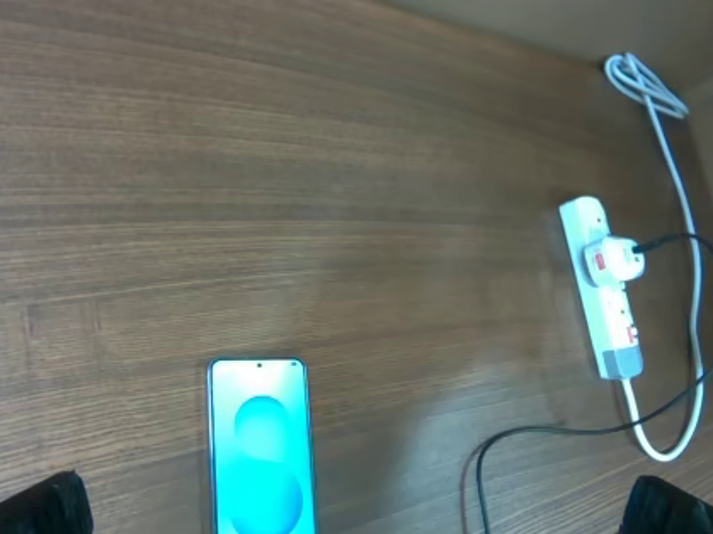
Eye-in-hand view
Prompt: How far would my fingertips travel in a straight line to get to the phone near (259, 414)? Give it in mm. Number only.
Response: 283

